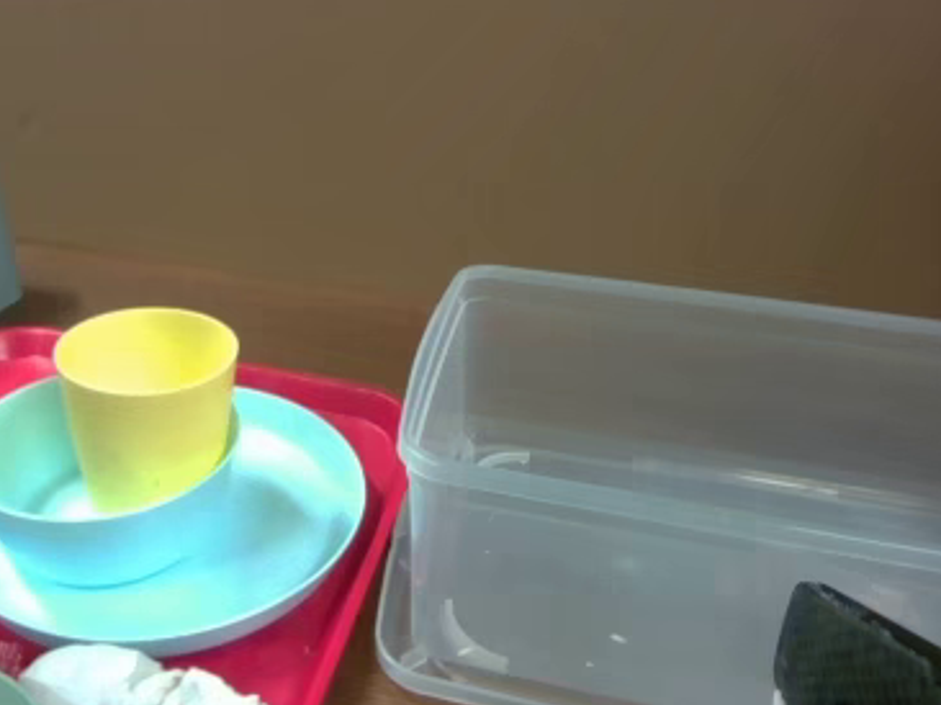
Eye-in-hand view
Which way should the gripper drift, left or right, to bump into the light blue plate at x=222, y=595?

left

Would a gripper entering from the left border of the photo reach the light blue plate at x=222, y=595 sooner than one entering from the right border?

yes

